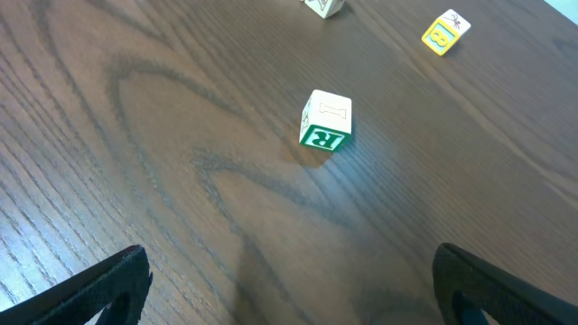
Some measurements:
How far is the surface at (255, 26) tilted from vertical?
~90°
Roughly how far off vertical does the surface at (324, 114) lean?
~87°
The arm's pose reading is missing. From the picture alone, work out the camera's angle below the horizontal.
~60°
